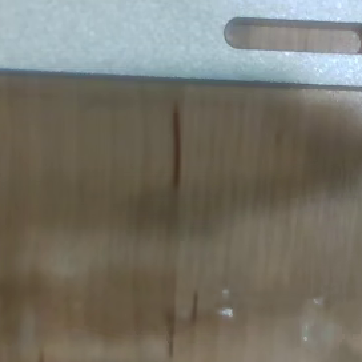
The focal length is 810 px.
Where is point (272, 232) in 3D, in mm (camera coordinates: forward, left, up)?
(171, -19, -11)

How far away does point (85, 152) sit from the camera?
0.170m

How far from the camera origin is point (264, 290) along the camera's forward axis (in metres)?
0.172

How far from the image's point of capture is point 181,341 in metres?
0.173

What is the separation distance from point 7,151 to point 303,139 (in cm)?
6.2

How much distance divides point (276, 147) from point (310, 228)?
1.9 cm

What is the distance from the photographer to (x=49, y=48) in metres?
0.164

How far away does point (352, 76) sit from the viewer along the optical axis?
164 millimetres

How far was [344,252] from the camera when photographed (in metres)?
0.172

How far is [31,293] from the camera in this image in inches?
6.79

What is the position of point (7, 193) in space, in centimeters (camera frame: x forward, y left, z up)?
(17.1, 3.6, -0.3)

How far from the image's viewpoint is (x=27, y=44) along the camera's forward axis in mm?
164

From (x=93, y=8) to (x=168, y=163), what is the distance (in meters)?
0.034

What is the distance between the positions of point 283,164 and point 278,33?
1.05 inches
